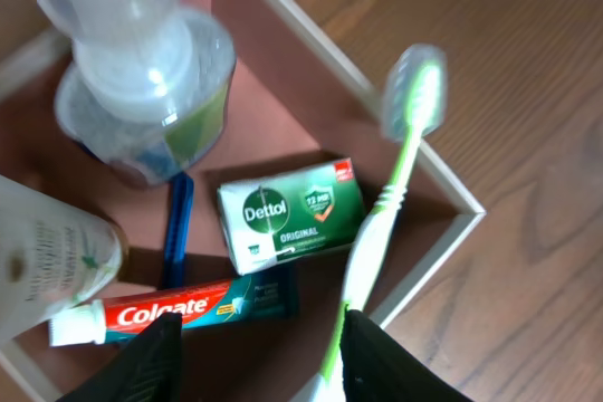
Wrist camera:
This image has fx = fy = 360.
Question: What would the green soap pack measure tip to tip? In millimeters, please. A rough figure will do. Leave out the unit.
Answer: 88

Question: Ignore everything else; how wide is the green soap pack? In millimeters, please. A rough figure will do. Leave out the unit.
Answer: 50

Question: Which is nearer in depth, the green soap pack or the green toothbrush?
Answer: green toothbrush

